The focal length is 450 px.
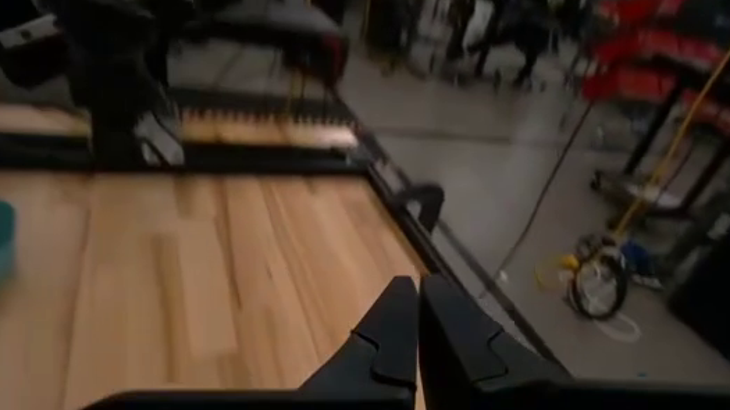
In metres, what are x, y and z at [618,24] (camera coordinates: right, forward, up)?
(2.073, 3.729, 1.480)

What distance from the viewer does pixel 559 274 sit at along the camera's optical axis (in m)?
2.216

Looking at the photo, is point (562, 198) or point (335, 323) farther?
point (562, 198)

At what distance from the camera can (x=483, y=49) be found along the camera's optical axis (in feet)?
15.445

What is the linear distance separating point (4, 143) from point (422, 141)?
9.379 ft

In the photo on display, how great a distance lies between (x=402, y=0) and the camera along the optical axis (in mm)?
4541

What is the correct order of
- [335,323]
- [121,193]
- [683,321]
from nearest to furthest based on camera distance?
1. [335,323]
2. [121,193]
3. [683,321]

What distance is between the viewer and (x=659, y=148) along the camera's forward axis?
134.00 inches

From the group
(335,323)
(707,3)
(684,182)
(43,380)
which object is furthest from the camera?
(684,182)

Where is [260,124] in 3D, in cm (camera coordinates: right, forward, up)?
(-18.4, 80.1, 14.2)

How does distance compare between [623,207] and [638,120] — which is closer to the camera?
[623,207]

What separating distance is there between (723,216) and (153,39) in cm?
267.1

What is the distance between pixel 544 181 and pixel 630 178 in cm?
64.7

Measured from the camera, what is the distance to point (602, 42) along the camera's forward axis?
387.1cm

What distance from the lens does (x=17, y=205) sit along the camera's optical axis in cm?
49.6

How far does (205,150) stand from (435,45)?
4.617 meters

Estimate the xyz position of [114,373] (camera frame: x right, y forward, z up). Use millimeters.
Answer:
(-204, 362, -137)

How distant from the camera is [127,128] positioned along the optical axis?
1.856ft

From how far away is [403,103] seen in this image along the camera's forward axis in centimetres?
383.7

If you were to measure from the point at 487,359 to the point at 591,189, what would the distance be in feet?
11.712

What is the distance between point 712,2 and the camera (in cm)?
278.0

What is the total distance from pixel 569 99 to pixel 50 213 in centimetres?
522.7

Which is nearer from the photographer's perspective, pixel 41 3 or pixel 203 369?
pixel 41 3
